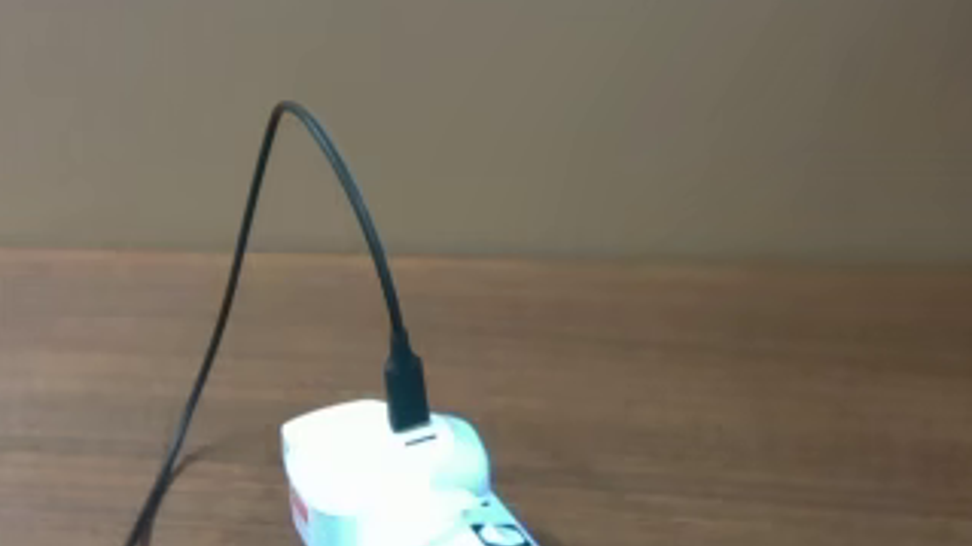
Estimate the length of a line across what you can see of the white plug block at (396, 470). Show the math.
Real size ≈ 7.0 cm
Edges: (290, 506), (478, 444)
Apparent size = √((478 − 290)² + (506 − 444)²) = 198 px
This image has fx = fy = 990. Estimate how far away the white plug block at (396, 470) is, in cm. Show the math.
Depth = focal length × real size / apparent size = 990 × 7.0 / 198 = 35.0 cm
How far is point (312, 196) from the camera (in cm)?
64.9
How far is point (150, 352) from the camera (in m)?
0.542
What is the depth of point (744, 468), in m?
0.432
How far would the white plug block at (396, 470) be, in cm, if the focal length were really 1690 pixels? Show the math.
Depth = focal length × real size / apparent size = 1690 × 7.0 / 198 = 59.7 cm
